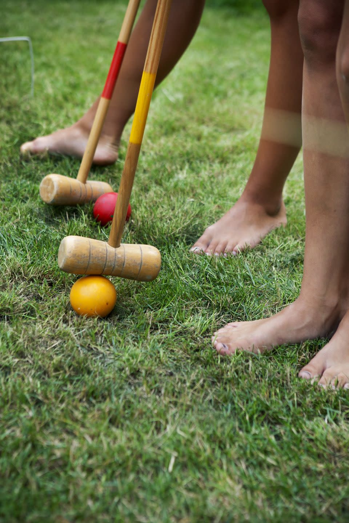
how wide would u say the orange croquet ball at (x=93, y=296) is 0.08 m
Whats the length of the red croquet ball at (x=107, y=208) 0.08 m
which of the red croquet ball at (x=107, y=208) and the orange croquet ball at (x=93, y=296) does the camera see from farther away the red croquet ball
